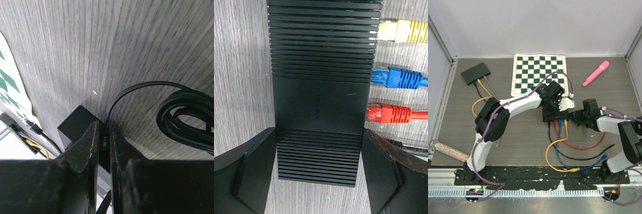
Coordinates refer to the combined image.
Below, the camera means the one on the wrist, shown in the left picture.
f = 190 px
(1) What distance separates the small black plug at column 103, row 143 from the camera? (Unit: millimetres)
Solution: Approximately 136 mm.
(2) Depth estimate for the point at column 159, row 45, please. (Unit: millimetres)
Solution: Approximately 73 mm.
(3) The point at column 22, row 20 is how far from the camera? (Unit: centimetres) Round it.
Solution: Approximately 13 cm.
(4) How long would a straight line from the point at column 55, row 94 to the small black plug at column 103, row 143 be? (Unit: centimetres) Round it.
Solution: Approximately 8 cm.
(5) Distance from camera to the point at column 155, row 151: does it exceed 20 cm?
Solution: No.
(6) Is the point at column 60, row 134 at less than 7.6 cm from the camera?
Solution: No.
